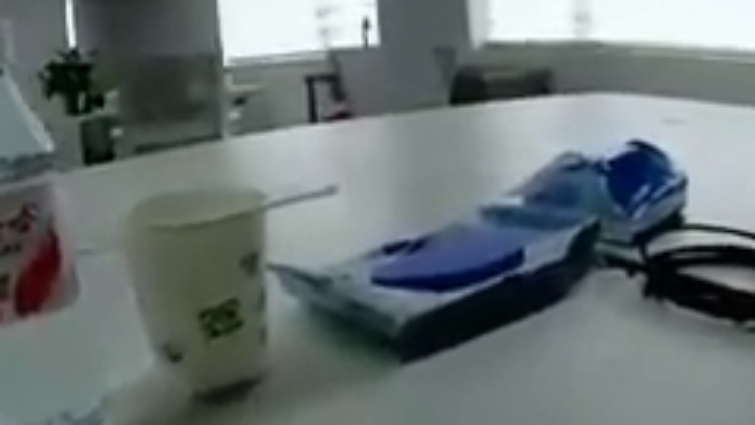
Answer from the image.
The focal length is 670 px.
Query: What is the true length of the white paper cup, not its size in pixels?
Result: About 96 mm, I think.
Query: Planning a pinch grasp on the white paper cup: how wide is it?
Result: roughly 57 mm
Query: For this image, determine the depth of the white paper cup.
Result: Roughly 265 mm.
